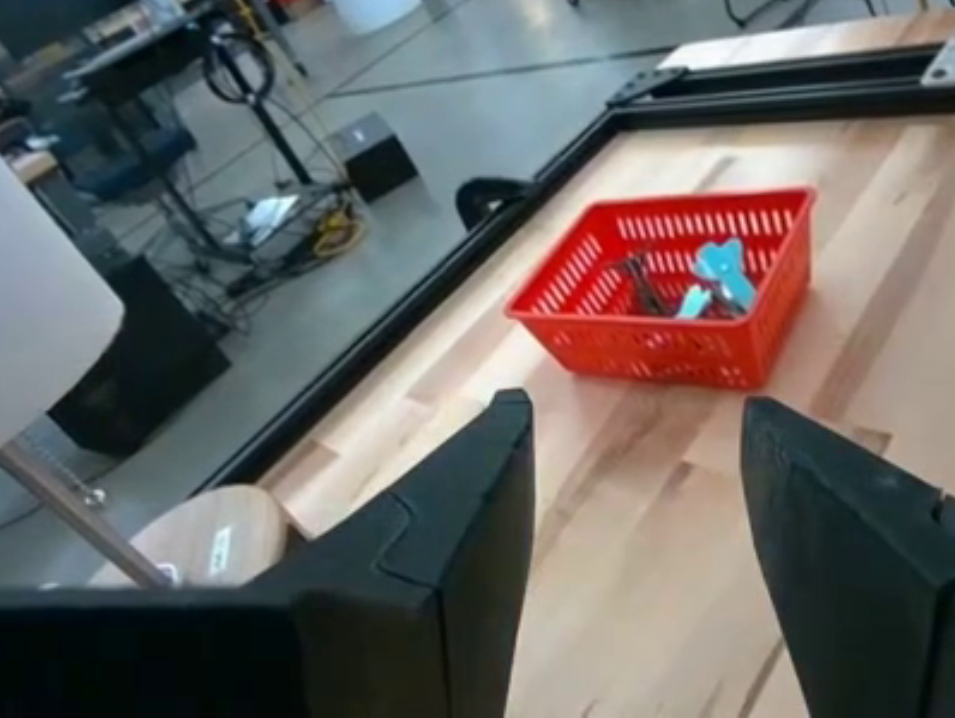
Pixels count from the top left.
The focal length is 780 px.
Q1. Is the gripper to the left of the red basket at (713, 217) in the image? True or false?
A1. true

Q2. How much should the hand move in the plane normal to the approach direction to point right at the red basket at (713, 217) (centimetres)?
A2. You'd move 7.3 centimetres right and 5.8 centimetres down.

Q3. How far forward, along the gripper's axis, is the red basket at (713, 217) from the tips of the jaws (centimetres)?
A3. 34.6 centimetres ahead.

